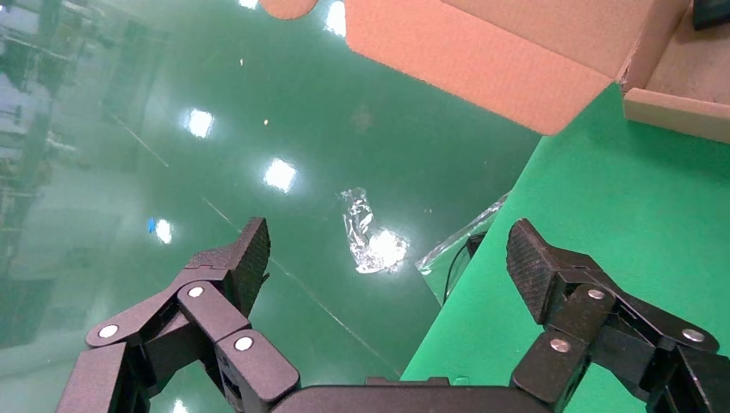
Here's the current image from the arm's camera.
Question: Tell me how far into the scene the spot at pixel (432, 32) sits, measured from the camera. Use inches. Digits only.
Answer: 7.8

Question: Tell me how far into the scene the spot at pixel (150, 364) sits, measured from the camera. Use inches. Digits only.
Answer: 3.8

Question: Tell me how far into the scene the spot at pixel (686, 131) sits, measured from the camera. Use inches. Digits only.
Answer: 8.8

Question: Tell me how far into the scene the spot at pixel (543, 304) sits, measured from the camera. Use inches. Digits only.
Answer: 4.9

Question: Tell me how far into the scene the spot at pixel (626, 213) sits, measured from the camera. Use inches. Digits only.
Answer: 9.7

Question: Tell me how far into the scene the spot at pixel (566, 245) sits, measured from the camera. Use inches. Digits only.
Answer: 10.5

